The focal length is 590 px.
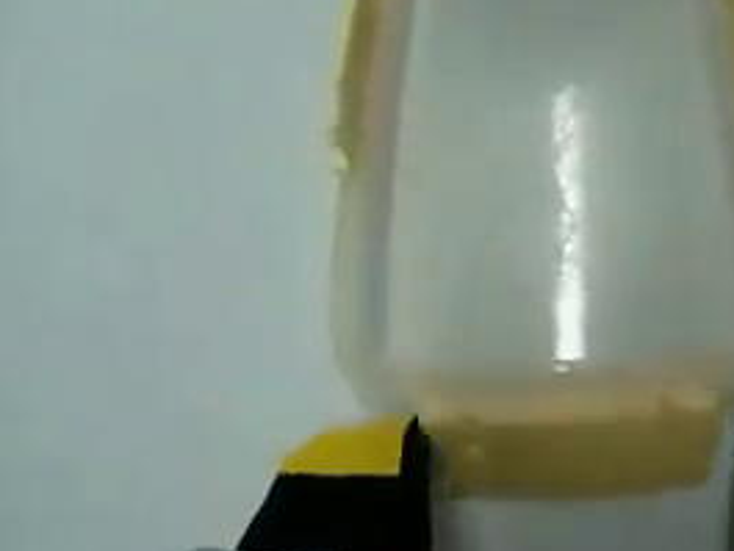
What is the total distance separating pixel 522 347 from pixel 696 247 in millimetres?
49

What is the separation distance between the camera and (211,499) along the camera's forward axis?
15.6 cm

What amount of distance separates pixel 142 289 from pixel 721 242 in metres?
0.17

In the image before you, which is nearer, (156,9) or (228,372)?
(228,372)

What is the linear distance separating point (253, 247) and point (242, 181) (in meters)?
0.02

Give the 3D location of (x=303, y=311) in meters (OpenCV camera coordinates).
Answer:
(-0.017, 0.010, 0.158)

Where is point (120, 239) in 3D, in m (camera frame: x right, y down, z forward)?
(-0.086, -0.007, 0.189)

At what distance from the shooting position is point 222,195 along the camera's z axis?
0.18m

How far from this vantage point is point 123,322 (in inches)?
7.10

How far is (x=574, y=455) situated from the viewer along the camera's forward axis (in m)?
0.12

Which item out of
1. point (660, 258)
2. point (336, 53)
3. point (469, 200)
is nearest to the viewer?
point (660, 258)

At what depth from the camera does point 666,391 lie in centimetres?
11.8

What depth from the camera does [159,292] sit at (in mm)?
177

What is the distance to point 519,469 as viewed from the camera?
0.13 meters

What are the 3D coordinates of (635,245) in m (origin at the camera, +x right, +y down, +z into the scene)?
(0.064, -0.006, 0.130)

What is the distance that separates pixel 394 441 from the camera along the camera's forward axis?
110 millimetres

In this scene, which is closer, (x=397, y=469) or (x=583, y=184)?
(x=397, y=469)

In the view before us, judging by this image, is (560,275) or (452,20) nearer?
(560,275)

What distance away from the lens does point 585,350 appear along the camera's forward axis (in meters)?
0.13

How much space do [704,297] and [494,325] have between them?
0.05 meters

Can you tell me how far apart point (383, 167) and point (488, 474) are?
0.08 m

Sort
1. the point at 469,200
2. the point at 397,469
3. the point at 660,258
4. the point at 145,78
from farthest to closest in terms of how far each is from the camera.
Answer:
the point at 145,78
the point at 469,200
the point at 660,258
the point at 397,469

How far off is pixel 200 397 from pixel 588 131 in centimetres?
13.1
